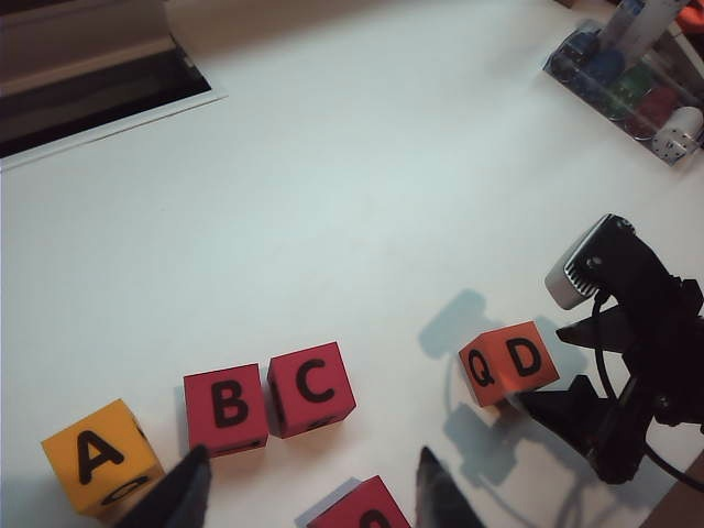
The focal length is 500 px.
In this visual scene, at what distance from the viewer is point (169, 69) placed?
20.81 inches

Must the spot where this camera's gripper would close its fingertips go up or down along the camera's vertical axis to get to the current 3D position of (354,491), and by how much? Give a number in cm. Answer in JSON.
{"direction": "down", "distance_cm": 11.2}

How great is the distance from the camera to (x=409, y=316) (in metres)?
0.455

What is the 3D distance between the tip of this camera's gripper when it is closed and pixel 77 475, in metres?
0.279

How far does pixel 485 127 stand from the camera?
1.932ft

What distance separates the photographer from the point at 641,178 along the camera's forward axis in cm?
60.5

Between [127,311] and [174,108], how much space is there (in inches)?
8.70

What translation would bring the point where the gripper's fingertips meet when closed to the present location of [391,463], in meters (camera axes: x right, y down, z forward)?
(0.032, 0.118, 0.298)

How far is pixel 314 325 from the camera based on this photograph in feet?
1.419

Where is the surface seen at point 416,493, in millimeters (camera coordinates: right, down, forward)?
(42, 174, 383)

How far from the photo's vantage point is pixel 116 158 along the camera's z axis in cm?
46.7

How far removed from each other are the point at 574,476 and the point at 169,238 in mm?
401

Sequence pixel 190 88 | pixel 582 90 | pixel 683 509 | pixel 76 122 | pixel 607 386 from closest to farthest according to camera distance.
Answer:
pixel 607 386 < pixel 683 509 < pixel 76 122 < pixel 190 88 < pixel 582 90

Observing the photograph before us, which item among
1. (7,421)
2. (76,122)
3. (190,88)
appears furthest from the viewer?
(190,88)

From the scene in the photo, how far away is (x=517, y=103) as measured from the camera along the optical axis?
61.9cm

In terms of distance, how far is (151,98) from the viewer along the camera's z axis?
0.507 metres

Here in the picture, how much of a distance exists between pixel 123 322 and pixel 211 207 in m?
0.129

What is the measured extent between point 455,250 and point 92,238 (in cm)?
33.1

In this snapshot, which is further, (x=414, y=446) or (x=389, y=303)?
(x=389, y=303)

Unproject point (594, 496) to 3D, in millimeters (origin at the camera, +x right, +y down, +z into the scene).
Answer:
(192, 191, 414)

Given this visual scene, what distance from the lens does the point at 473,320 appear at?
466mm

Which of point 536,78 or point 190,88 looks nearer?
point 190,88

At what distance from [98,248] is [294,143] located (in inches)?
8.31

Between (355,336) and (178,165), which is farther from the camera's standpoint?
(178,165)

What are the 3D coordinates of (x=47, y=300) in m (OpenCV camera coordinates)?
(-0.247, 0.028, 0.396)

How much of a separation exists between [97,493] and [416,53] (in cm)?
56.2

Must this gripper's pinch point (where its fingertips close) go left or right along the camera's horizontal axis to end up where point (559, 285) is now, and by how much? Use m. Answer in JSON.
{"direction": "right", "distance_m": 0.127}
